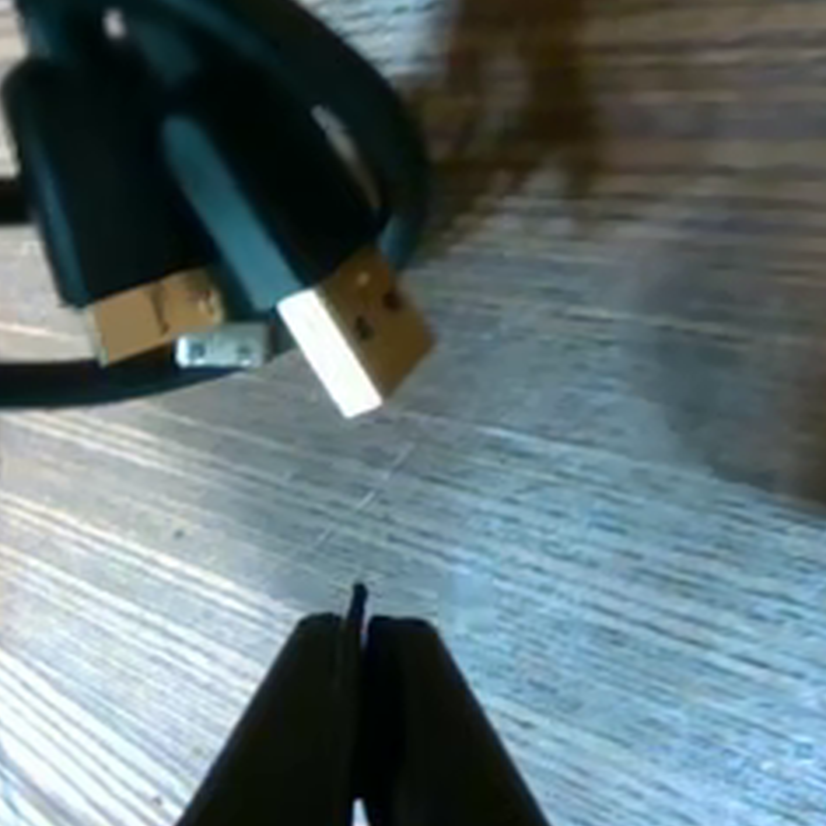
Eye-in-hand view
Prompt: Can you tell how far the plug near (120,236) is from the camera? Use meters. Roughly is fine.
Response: Maybe 0.09 meters.

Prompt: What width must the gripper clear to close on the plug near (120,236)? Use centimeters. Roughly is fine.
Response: roughly 1 centimeter

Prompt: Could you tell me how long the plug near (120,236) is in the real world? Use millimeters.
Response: Best guess, 25 millimeters.

